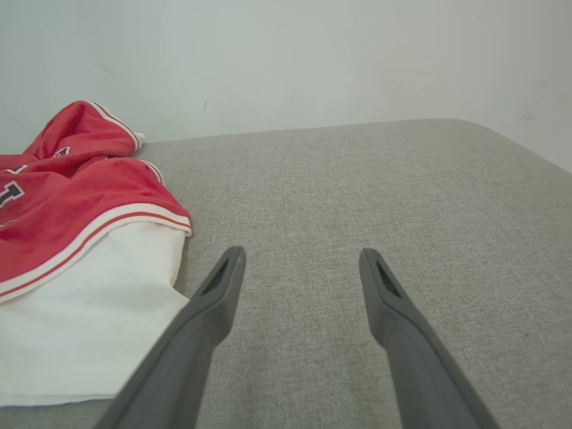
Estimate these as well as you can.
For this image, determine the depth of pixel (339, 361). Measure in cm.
14.8
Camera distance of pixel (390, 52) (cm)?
55.1
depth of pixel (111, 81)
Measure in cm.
55.6
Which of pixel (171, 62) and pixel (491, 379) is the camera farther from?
pixel (171, 62)
